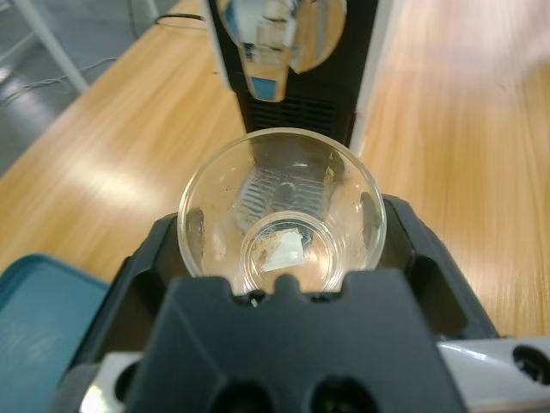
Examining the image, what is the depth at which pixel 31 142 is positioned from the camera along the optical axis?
4.929 feet

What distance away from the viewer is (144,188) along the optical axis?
0.290 meters

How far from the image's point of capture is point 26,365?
21.0 centimetres

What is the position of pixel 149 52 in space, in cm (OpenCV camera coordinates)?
(-21.9, -28.4, 42.1)

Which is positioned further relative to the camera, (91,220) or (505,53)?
(505,53)

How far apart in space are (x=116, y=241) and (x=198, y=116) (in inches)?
7.42

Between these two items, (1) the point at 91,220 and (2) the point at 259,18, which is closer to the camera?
(2) the point at 259,18

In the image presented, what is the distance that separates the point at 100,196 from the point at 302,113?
0.250 meters

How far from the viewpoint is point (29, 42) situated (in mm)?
2002

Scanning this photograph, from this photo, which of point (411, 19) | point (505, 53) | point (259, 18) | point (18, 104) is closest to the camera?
point (259, 18)

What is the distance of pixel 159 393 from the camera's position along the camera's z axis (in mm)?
40

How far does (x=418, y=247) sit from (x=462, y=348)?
0.120 ft

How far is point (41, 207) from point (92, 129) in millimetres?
124

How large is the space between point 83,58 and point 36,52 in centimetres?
67.7

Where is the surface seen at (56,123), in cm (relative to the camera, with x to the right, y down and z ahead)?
(-31.9, -14.2, 35.7)

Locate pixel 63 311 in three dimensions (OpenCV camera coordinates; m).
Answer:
(-0.199, 0.080, 0.230)

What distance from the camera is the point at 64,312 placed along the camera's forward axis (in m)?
0.229

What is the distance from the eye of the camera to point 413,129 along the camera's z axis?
0.302 m

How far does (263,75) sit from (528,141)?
32.6 cm

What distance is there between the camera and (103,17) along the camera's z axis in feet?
6.679

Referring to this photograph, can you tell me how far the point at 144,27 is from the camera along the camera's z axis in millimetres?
1883

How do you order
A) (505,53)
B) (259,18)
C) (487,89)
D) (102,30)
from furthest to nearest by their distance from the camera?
(102,30), (505,53), (487,89), (259,18)

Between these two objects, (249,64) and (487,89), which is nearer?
(249,64)
